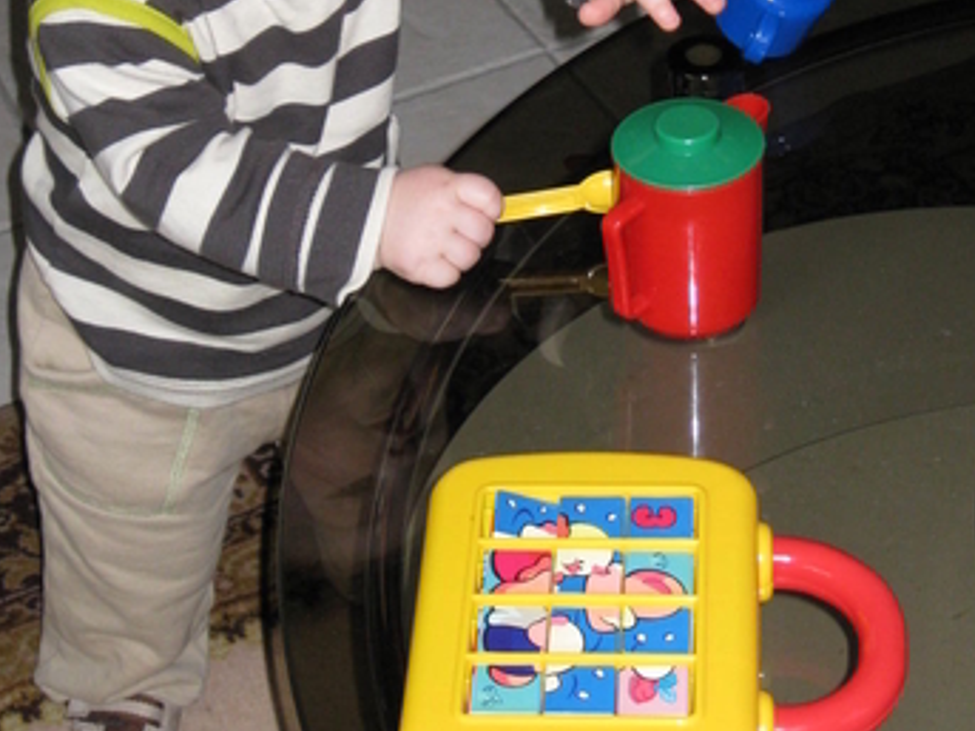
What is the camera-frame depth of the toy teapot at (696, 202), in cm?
96.8
